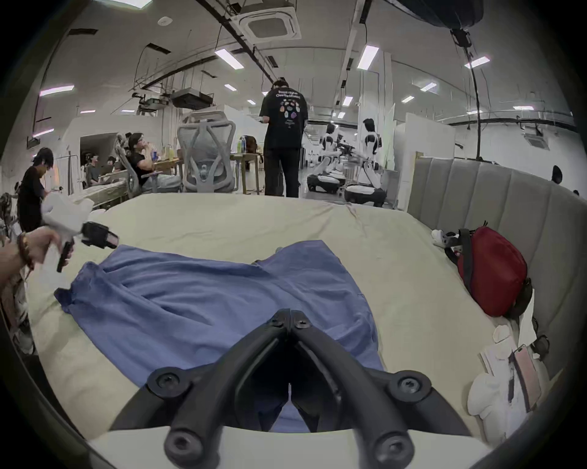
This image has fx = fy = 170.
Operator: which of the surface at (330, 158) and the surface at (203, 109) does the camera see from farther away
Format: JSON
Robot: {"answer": "surface at (203, 109)"}
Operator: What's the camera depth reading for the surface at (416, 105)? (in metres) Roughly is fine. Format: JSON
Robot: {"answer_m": 4.1}
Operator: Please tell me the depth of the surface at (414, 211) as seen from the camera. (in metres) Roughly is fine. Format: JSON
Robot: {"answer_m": 0.8}
